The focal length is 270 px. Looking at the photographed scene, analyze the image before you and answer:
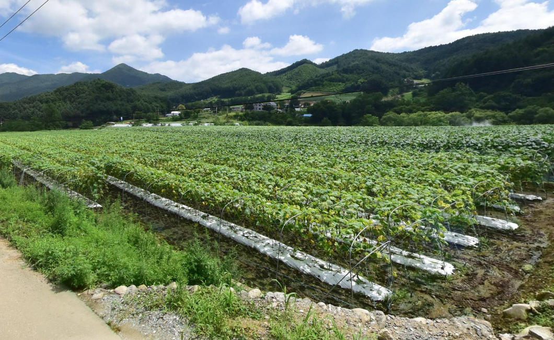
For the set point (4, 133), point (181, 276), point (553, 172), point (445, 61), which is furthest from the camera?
point (445, 61)

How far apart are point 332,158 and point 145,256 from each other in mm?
8909

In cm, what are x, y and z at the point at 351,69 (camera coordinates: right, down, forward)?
(2180, -2937, 7769)

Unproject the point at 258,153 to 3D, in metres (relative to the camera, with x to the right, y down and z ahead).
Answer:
(-1.01, -0.88, 14.45)

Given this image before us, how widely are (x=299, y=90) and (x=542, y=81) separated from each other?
48800mm

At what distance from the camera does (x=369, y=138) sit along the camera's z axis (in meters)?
19.4

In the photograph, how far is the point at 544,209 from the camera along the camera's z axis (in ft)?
26.7

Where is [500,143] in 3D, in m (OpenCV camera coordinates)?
(11.73, -1.40, 13.94)

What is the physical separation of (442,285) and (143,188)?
9.75 m

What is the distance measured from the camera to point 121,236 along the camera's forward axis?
237 inches

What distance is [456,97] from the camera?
55.0 meters

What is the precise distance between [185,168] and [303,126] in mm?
46993

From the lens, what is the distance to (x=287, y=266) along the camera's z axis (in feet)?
18.2

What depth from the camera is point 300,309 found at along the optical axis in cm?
371

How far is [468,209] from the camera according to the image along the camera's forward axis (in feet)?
19.5

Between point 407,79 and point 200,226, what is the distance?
266ft

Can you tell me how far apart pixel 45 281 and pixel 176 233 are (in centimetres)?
319

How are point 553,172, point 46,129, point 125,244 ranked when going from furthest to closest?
point 46,129, point 553,172, point 125,244

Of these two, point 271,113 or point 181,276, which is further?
point 271,113

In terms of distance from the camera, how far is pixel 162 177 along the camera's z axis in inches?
339

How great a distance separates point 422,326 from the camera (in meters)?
3.44

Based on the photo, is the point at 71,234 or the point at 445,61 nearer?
the point at 71,234

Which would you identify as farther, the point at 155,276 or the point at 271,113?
the point at 271,113
